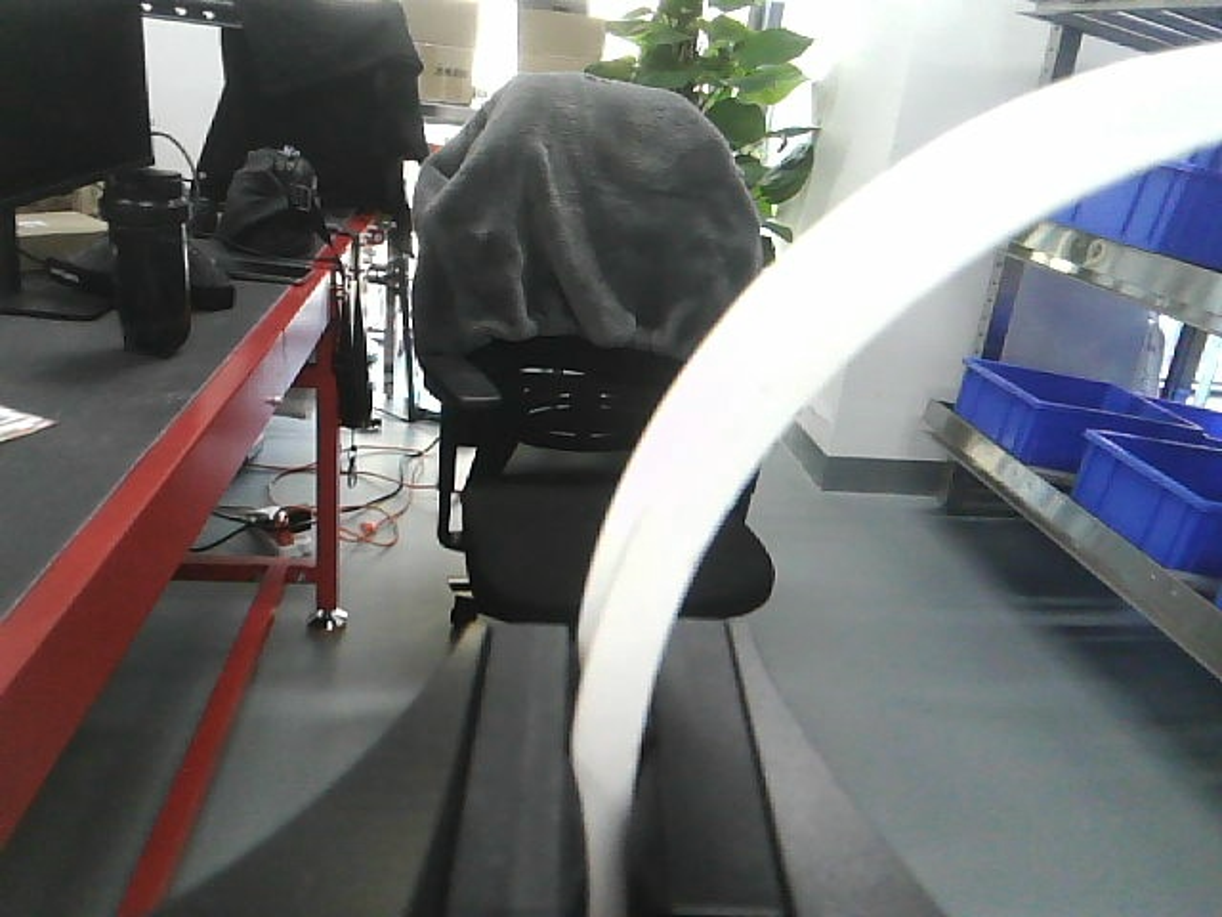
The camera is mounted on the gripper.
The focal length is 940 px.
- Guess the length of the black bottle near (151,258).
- approximately 21.3 centimeters
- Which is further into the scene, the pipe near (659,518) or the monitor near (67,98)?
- the monitor
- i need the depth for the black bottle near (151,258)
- approximately 106.2 centimeters
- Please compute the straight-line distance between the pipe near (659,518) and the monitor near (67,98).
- approximately 136.6 centimeters
